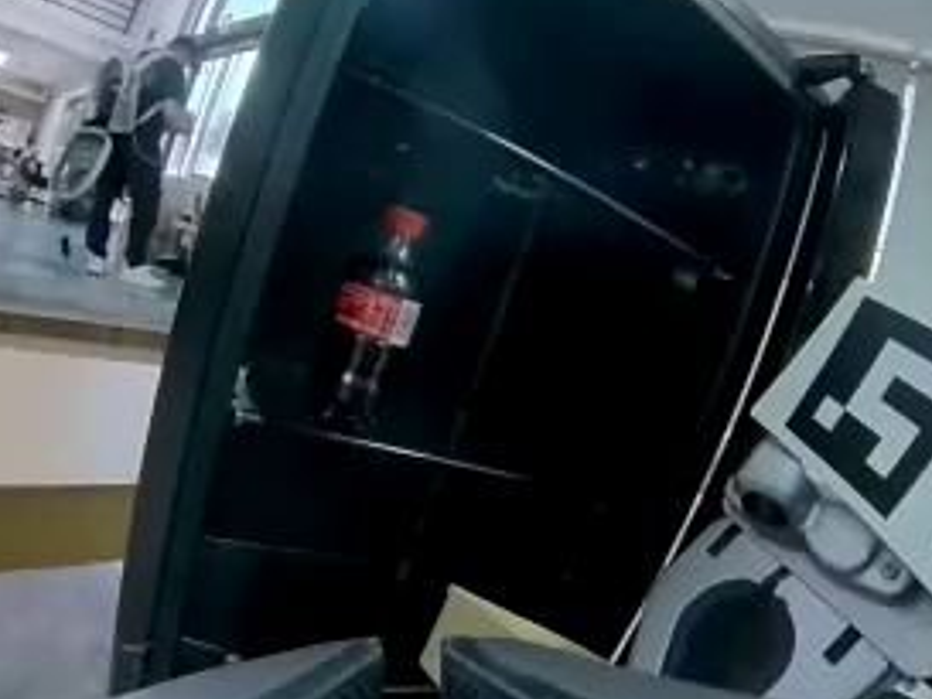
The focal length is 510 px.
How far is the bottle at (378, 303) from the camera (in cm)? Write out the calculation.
Actual size ≈ 15.7 cm
Edge pixels: (340, 427), (407, 209)
Size in pixels = √((407 - 340)² + (427 - 209)²) = 228 px
Depth = focal length · actual size / size in pixels = 510 · 15.7 / 228 = 35.1 cm
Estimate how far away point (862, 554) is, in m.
0.128
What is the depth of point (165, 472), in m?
0.229
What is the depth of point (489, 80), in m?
0.301
